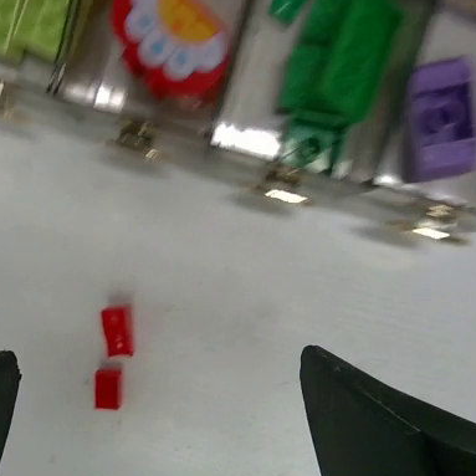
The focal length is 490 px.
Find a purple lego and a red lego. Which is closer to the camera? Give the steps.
Purple lego: at (444, 142), depth ≈ 25.8 cm
Red lego: at (107, 378), depth ≈ 30.9 cm
Compare the depths: 25.8 < 30.9
Closer to the camera: purple lego
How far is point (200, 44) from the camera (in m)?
0.231
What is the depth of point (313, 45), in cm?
26.1
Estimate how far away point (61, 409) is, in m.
0.326
